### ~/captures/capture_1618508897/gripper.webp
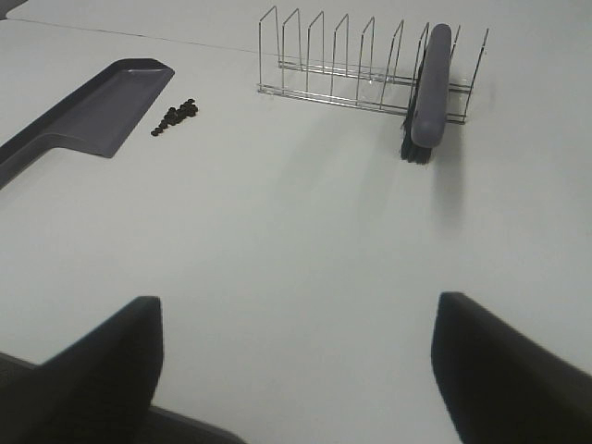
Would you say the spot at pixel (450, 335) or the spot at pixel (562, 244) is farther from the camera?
The spot at pixel (562, 244)
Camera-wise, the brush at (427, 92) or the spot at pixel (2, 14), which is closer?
The brush at (427, 92)
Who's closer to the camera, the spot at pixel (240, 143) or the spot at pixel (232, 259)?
The spot at pixel (232, 259)
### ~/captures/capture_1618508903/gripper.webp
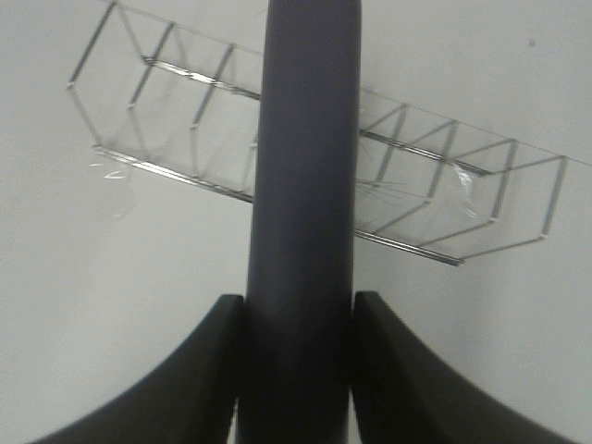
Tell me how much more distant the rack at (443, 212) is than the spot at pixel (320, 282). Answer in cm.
27.5 cm
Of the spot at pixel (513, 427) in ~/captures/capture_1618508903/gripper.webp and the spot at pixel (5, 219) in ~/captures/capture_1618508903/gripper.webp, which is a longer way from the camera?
The spot at pixel (5, 219) in ~/captures/capture_1618508903/gripper.webp
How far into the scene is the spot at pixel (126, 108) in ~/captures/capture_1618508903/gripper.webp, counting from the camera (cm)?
35.7 cm
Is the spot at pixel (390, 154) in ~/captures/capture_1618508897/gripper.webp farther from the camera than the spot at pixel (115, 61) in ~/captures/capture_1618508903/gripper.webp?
Yep
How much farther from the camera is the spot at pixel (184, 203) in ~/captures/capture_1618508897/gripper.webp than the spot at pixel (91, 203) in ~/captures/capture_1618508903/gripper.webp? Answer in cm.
17.2 cm
